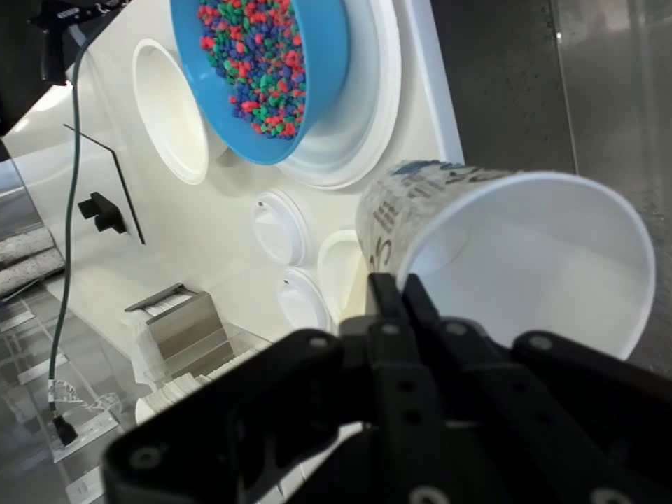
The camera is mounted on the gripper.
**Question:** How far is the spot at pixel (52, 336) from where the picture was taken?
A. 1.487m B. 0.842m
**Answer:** A

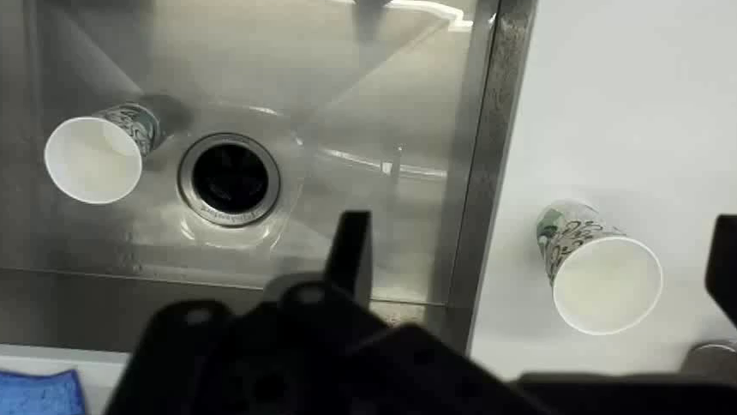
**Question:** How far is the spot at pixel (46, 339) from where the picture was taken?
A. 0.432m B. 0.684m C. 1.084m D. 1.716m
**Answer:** B

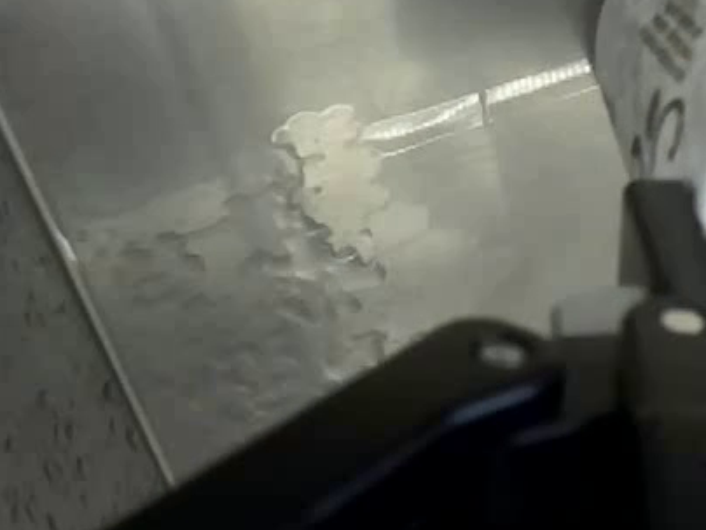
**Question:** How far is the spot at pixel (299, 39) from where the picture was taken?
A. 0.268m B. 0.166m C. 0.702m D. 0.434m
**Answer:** A

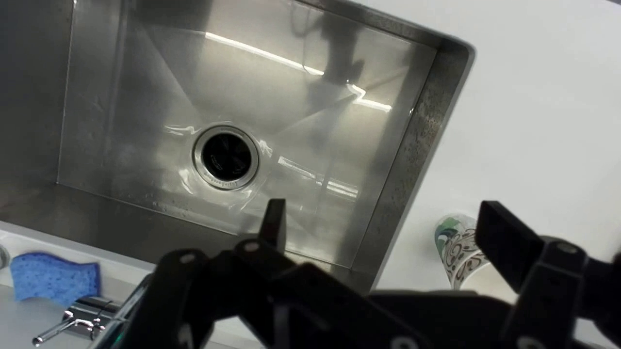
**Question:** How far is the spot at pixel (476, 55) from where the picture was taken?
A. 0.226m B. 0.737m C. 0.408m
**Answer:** C

